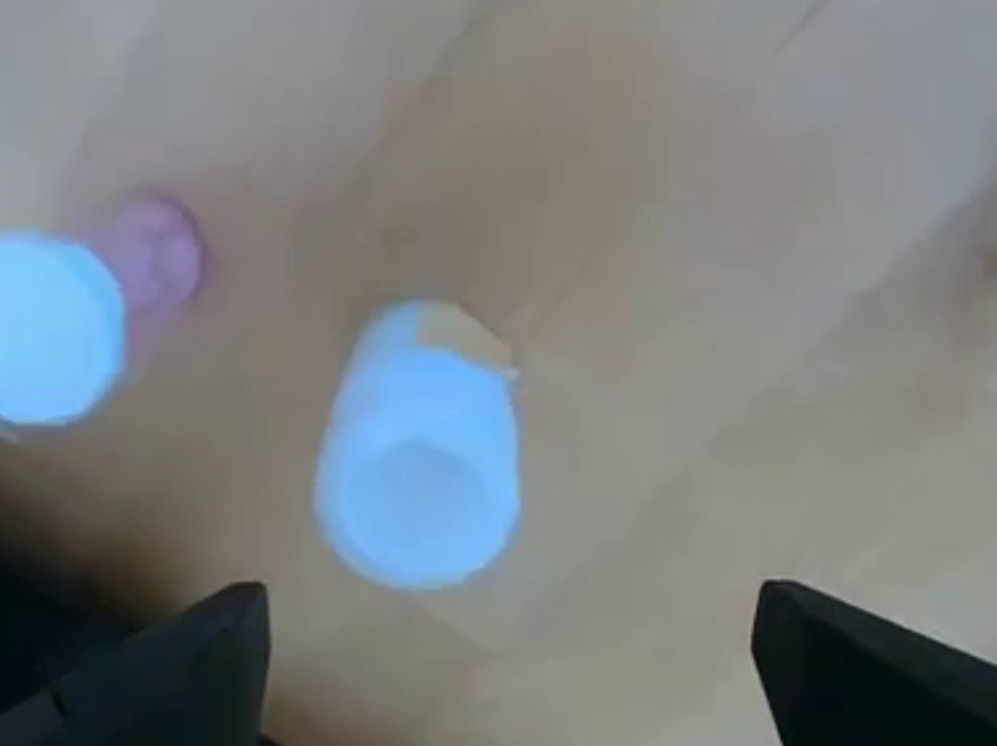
### Tell me: which way should the gripper move sideways to avoid the white-capped bottle seen at (419,480), left or right?
[a] left
[b] right
[b] right

### Moving the white-capped bottle seen at (419,480) horizontally to reach the pinkish bottle seen at (30,326): right or left?
[a] left
[b] right
[a] left

### In the image, should the white-capped bottle seen at (419,480) move up or down to reach the pinkish bottle seen at (30,326)?
[a] down
[b] up
[b] up

### If the gripper were moved 4 centimeters forward, would its fingertips stop short of the white-capped bottle seen at (419,480)?
[a] Yes
[b] No
[b] No

